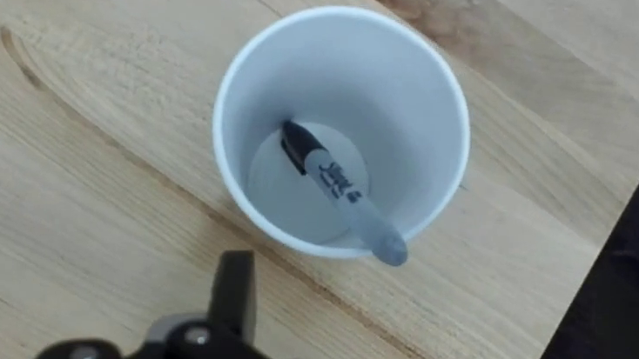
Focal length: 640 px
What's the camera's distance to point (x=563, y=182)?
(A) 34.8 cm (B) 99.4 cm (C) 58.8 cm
(A) 34.8 cm
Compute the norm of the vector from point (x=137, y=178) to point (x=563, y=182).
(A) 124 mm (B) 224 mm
(B) 224 mm
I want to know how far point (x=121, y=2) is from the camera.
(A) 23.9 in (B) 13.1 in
(B) 13.1 in
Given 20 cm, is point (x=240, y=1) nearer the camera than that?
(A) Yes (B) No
(B) No
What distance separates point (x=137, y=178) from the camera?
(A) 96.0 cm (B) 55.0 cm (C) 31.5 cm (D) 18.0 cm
(C) 31.5 cm
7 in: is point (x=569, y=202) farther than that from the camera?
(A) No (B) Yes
(B) Yes
